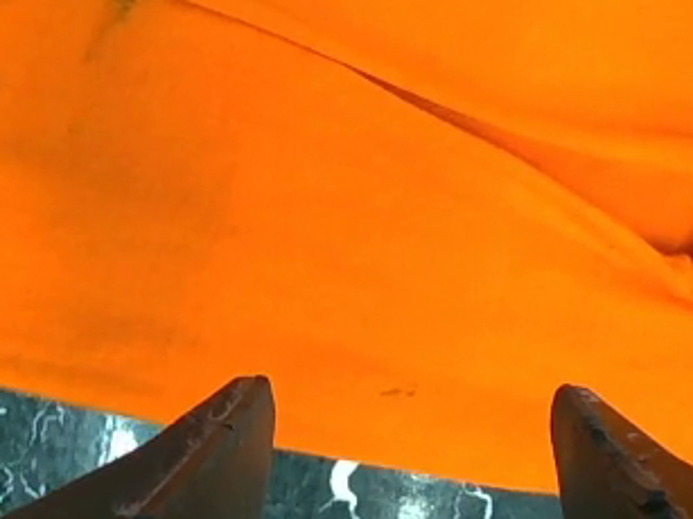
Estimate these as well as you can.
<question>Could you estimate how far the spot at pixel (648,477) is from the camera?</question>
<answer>The camera is 3.8 inches from the spot at pixel (648,477).</answer>
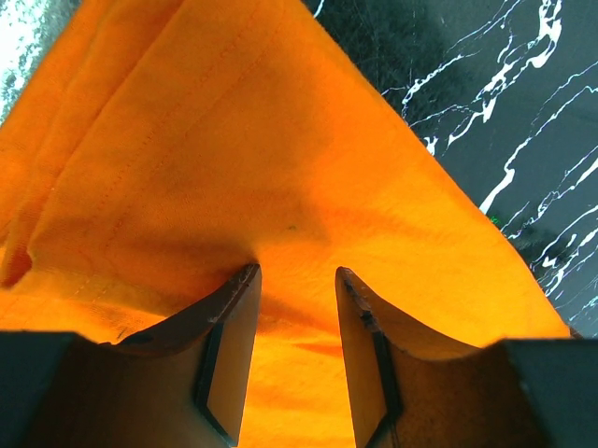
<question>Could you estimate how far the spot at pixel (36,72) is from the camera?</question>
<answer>The camera is 3.5 inches from the spot at pixel (36,72).</answer>
